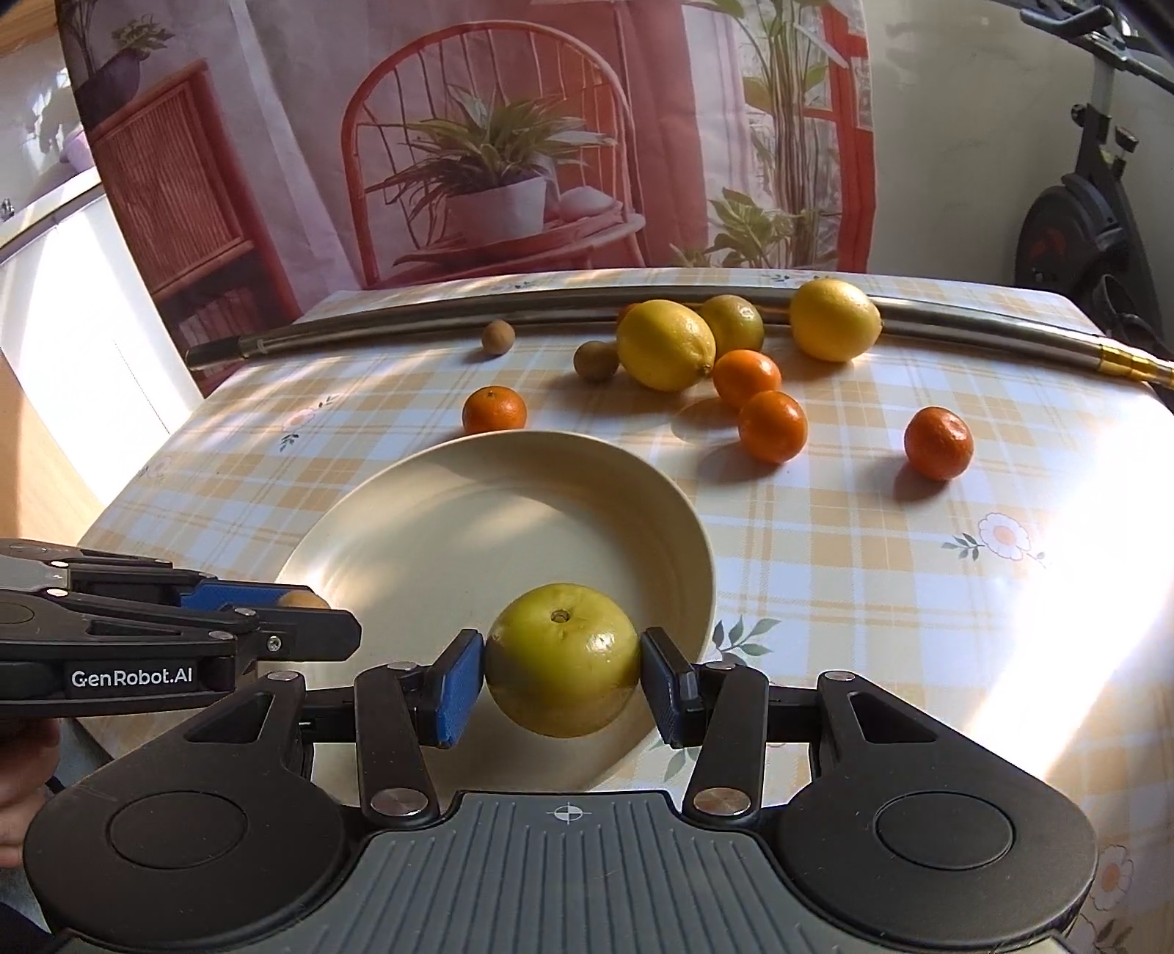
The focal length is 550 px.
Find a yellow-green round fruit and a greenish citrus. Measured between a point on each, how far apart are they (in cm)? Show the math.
Yellow-green round fruit: at (563, 657), depth ≈ 12.8 cm
Greenish citrus: at (732, 323), depth ≈ 31.7 cm
Difference across the image ≈ 18.6 cm
Depth difference = 31.7 − 12.8 = 18.9 cm
Total distance = √(difference across the image² + depth difference²) = √(18.6² + 18.9²) = 26.5 cm
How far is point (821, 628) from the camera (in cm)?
20.1
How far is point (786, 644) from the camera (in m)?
0.200
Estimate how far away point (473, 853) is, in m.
0.050
